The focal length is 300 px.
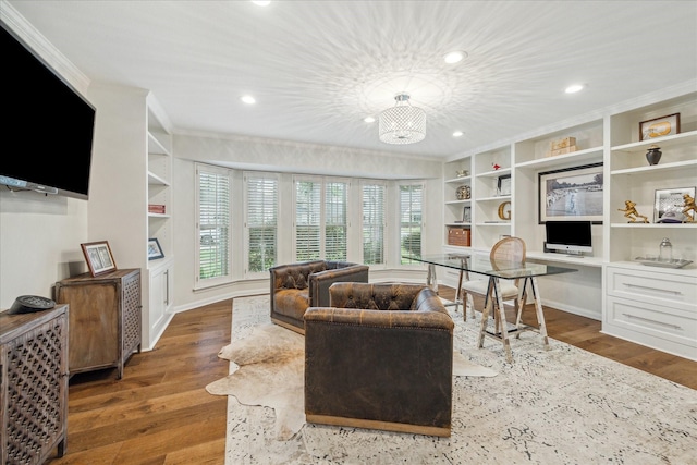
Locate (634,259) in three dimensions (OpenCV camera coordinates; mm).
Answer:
(3412, 325, 3559)

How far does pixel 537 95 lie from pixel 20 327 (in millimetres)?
4265

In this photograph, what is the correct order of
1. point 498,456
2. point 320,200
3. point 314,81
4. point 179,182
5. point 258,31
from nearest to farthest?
point 498,456 < point 258,31 < point 314,81 < point 179,182 < point 320,200

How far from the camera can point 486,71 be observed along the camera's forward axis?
2.54m

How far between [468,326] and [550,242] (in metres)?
1.86

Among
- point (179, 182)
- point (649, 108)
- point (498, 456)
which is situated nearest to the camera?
point (498, 456)

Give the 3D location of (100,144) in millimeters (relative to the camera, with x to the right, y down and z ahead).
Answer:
(-2336, -832, 2811)

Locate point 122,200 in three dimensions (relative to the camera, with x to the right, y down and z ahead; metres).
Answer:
(-2.17, -0.30, 2.87)

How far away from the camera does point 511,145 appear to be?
4.65 m

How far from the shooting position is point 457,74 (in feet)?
8.51

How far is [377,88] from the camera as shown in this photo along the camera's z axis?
9.40ft

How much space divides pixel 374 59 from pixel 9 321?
107 inches

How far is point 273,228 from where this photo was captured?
542 cm

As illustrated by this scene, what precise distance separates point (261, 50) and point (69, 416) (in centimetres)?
290

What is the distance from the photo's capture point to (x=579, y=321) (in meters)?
3.86

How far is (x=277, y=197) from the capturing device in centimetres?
543

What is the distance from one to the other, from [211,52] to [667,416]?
411 centimetres

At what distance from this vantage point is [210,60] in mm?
2410

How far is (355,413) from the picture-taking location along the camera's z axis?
1.81 metres

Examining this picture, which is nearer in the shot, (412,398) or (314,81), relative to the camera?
(412,398)

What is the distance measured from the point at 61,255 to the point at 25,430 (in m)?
1.50

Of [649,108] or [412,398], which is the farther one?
[649,108]

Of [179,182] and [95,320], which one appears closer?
[95,320]
